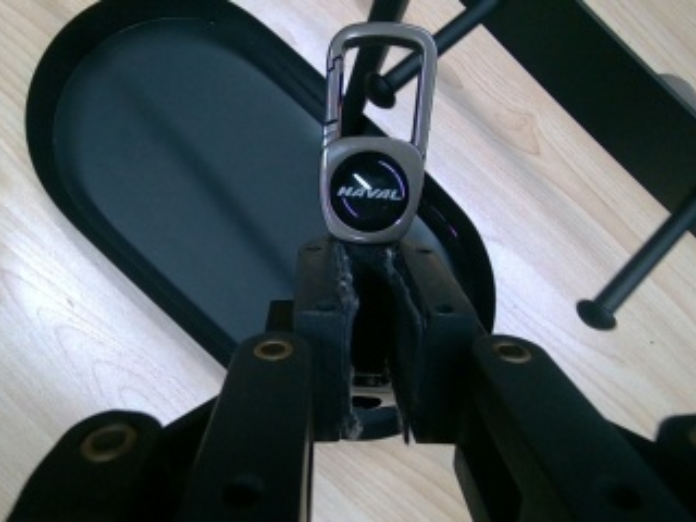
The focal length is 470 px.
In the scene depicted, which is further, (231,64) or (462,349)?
(231,64)

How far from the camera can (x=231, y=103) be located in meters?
0.286

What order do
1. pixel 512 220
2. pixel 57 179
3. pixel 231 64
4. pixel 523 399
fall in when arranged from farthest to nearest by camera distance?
pixel 512 220 → pixel 231 64 → pixel 57 179 → pixel 523 399

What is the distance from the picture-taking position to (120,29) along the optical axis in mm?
278

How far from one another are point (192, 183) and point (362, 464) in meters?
0.197

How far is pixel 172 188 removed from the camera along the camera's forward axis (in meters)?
0.279

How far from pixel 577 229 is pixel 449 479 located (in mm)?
179

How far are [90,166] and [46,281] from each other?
7.2 centimetres

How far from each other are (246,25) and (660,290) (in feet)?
1.032

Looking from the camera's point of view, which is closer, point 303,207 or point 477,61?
point 303,207

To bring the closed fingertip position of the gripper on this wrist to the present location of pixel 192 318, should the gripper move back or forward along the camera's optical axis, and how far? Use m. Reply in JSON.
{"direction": "forward", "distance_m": 0.161}

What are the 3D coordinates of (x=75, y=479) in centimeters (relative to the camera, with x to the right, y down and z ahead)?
(-3.0, 2.4, 5.1)

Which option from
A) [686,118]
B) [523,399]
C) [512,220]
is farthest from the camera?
[512,220]

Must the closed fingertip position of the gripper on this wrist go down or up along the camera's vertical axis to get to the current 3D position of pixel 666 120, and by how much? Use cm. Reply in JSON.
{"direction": "up", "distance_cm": 3.7}

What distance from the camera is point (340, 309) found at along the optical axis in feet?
0.259

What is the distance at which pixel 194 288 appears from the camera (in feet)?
0.908

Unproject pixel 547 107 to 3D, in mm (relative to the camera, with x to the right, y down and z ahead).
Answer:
(132, -102, 319)

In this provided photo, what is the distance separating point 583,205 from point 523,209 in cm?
4.2

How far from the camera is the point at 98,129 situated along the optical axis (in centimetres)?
27.5

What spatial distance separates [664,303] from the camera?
0.319m

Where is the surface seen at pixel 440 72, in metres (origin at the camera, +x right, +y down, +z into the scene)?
(0.060, -0.122, 0.310)

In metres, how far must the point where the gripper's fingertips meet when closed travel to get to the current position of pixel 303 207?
0.182

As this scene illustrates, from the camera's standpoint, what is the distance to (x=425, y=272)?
0.091m

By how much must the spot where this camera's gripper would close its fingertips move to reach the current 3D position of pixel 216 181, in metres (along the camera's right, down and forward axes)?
(-0.083, -0.054, 0.170)

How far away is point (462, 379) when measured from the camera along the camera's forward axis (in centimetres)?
8.0

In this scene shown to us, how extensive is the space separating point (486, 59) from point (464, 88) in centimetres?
2.5
